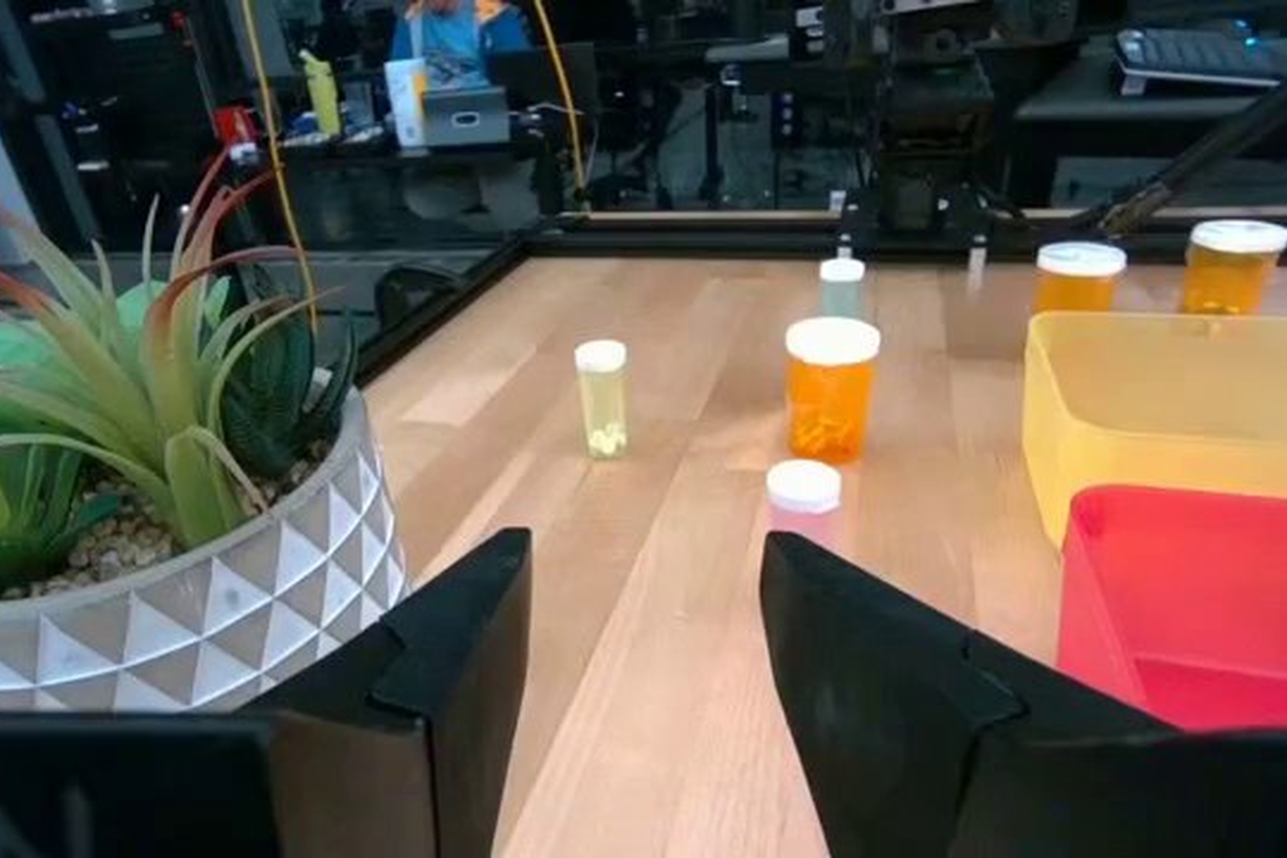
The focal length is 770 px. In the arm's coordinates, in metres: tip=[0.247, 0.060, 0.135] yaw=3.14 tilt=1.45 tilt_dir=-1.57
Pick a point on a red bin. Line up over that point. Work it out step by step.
Red bin: at (1197, 568)
Where the gripper would land: below the image
Gap right in the image ≈ 0.191 m
Gap up in the image ≈ 0.119 m
Image right, in the arm's axes = (cos(yaw), sin(yaw)) = (cos(3.14), sin(3.14)) = (-1.000, 0.002)
Image up, in the arm's axes = (-sin(yaw), cos(yaw)) = (-0.002, -1.000)
Move = gap right * image right + gap up * image up = 0.191 * (-1.000, 0.002) + 0.119 * (-0.002, -1.000) = (-0.191, -0.119) m
New position = tip + move = (0.247, 0.060) + (-0.191, -0.119) = (0.056, -0.059) m
Length of the move = sqrt((-0.191)^2 + (-0.119)^2) = 0.225 m
Lined up to begin with (within 0.02 m)? 0.225 >= 0.02, so no
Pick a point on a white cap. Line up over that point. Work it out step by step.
White cap: at (830, 342)
Where the gripper would land: below the image
Gap right in the image ≈ 0.111 m
Gap up in the image ≈ 0.278 m
Image right, in the arm's axes = (cos(yaw), sin(yaw)) = (cos(3.14), sin(3.14)) = (-1.000, 0.002)
Image up, in the arm's axes = (-sin(yaw), cos(yaw)) = (-0.002, -1.000)
Move = gap right * image right + gap up * image up = 0.111 * (-1.000, 0.002) + 0.278 * (-0.002, -1.000) = (-0.112, -0.278) m
New position = tip + move = (0.247, 0.060) + (-0.112, -0.278) = (0.135, -0.218) m
Length of the move = sqrt((-0.112)^2 + (-0.278)^2) = 0.300 m
Lined up to begin with (within 0.02 m)? 0.300 >= 0.02, so no
